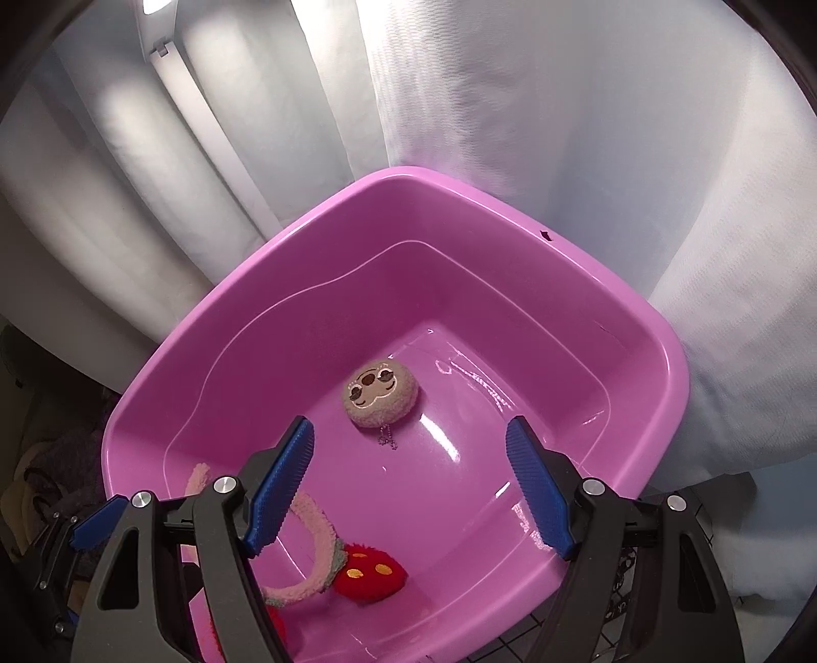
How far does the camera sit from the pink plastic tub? 27.3 centimeters
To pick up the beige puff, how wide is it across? 7.1 centimeters
